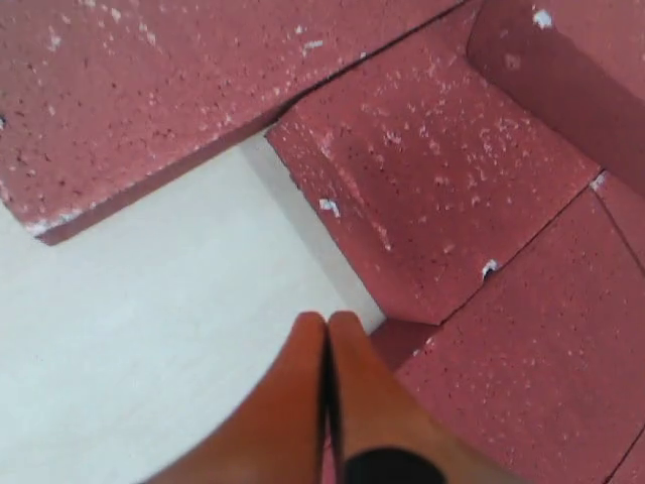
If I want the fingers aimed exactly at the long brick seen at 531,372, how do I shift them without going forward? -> Right by 9.8 cm / down by 7.9 cm
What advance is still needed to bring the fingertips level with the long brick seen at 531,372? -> 9.6 cm
